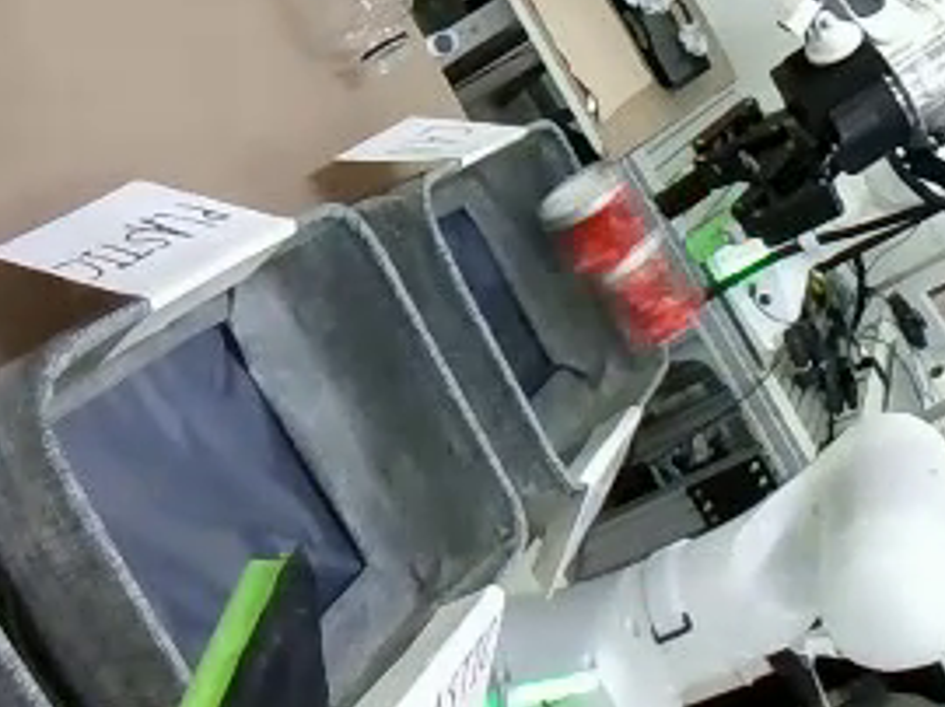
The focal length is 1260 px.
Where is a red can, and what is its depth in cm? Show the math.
Location: (638, 267)
Edge pixels: (594, 282), (662, 228)
Size in the image = √((662 − 594)² + (282 − 228)²) = 87 px
Actual size ≈ 7.1 cm
Distance from the camera = focal length × actual size ÷ size in the image = 1260 × 7.1 ÷ 87 = 102.8 cm
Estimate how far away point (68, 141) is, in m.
0.689
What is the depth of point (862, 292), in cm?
267.0
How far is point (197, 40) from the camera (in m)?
0.866
